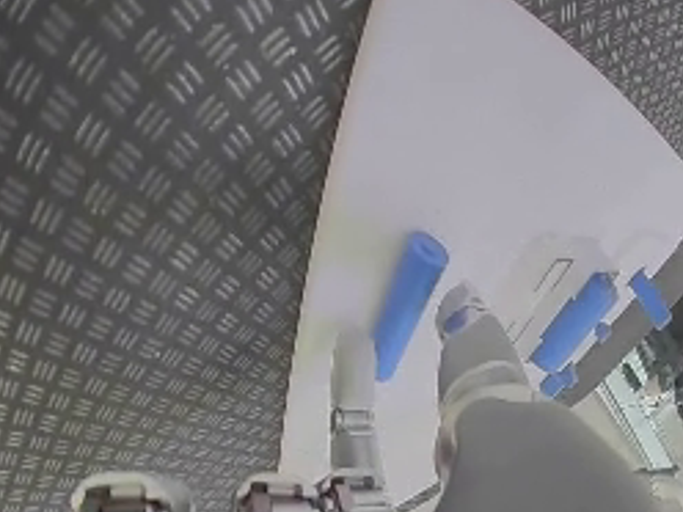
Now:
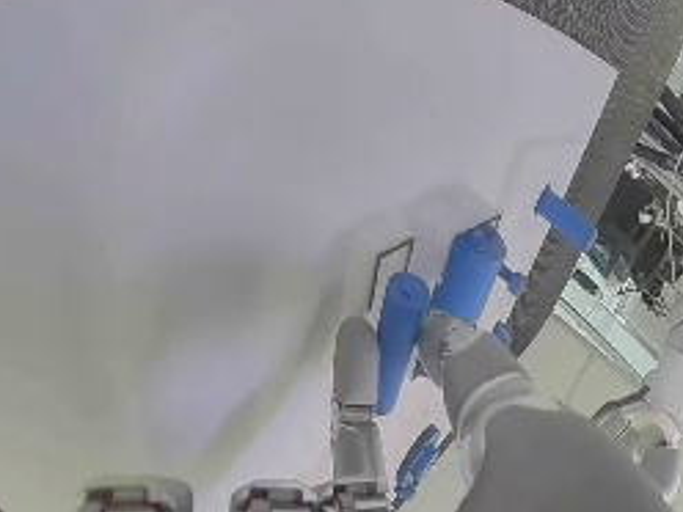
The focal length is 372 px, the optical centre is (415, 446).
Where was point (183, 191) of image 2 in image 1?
[501, 159]
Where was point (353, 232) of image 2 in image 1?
[541, 237]
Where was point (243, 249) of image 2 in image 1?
[501, 210]
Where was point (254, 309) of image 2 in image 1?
[483, 250]
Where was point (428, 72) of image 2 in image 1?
[612, 162]
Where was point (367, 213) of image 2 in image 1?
[552, 229]
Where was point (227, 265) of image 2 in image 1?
[490, 214]
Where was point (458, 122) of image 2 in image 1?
[612, 198]
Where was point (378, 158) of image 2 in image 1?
[572, 199]
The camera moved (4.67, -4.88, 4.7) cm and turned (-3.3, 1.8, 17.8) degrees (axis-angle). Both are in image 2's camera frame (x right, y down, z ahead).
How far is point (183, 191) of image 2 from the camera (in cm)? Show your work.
Same point in image 1: (501, 159)
Lens distortion: too large to triangulate
Estimated depth ≈ 6.0 cm
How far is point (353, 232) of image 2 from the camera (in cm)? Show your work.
Same point in image 1: (541, 237)
Lens distortion: too large to triangulate
Estimated depth ≈ 11.2 cm
